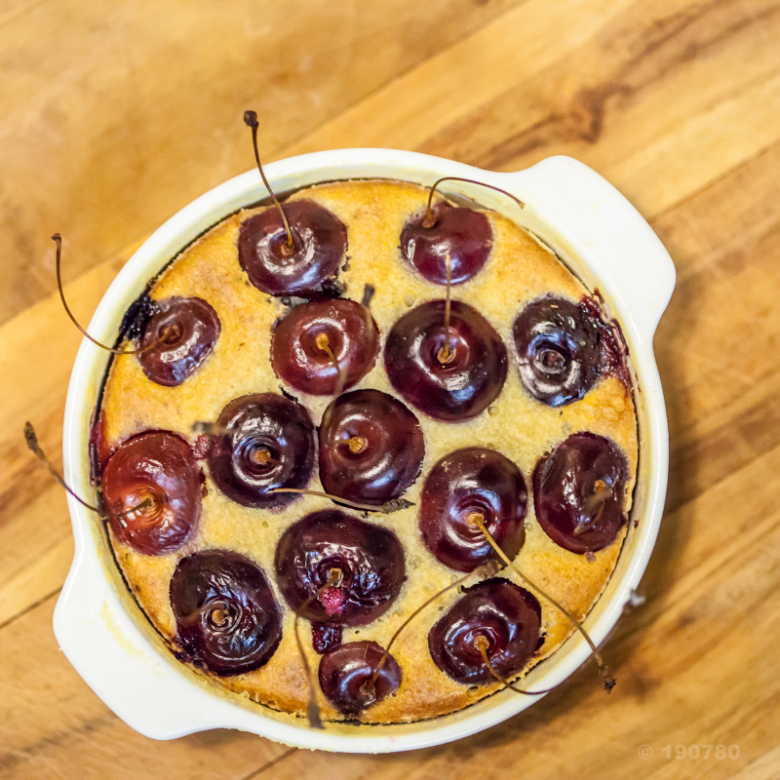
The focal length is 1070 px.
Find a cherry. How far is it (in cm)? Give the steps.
Position in the image: (291, 242)
Edge pixels: (244, 113), (312, 296)
Apparent span = sqrt((312 - 244)^2 + (296 - 113)^2) = 195 px
True span: about 3.9 cm
Depth = focal length * true span / apparent span = 1070 * 3.9 / 195 = 21.4 cm
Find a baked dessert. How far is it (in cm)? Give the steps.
Position in the image: (372, 442)
Edge pixels: (123, 574), (614, 325)
Apparent span = sqrt((614 - 123)^2 + (574 - 325)^2) = 551 px
True span: about 11.2 cm
Depth = focal length * true span / apparent span = 1070 * 11.2 / 551 = 21.7 cm
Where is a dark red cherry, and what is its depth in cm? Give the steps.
Position in the image: (340, 561)
Edge pixels: (276, 555), (403, 581)
Apparent span = sqrt((403 - 276)^2 + (581 - 555)^2) = 130 px
True span: about 2.5 cm
Depth = focal length * true span / apparent span = 1070 * 2.5 / 130 = 20.6 cm
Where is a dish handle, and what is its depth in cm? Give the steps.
Position in the image: (598, 236)
Edge pixels: (533, 166), (666, 306)
Apparent span = sqrt((666 - 533)^2 + (306 - 166)^2) = 193 px
True span: about 4.0 cm
Depth = focal length * true span / apparent span = 1070 * 4.0 / 193 = 22.2 cm
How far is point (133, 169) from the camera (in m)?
0.250
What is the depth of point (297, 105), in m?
0.250
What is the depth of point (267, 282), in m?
0.217
